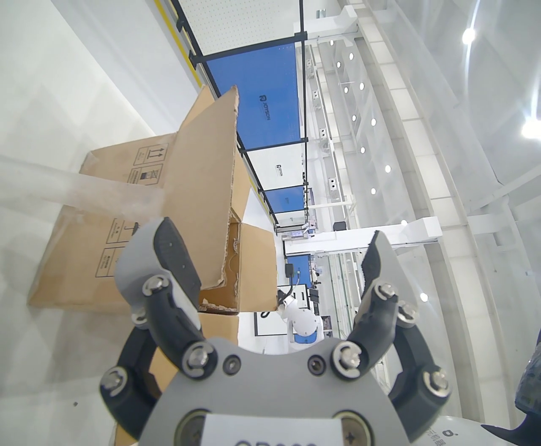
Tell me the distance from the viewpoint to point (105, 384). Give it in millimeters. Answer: 61 mm
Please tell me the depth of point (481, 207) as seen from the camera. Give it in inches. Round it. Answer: 150 in
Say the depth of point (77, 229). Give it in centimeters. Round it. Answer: 25 cm
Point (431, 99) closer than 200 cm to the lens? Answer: nope
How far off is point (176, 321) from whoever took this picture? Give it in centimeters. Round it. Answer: 7 cm
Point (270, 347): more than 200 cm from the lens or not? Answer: yep
